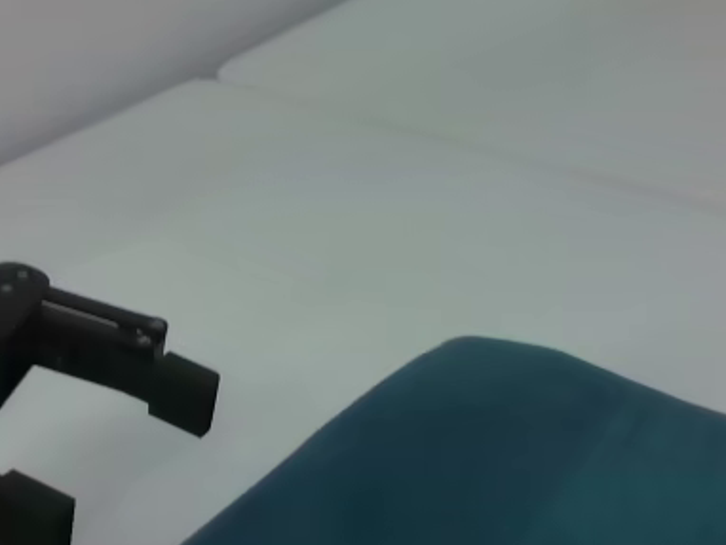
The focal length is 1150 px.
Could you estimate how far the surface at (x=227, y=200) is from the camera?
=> 69.1 cm
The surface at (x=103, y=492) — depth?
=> 46.8 cm
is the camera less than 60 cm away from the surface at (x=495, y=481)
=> yep
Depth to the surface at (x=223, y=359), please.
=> 53.5 cm
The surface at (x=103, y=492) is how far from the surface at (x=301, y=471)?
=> 11.4 cm
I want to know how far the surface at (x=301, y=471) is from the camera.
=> 39.6 cm
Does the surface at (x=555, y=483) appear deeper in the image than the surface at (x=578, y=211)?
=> nope
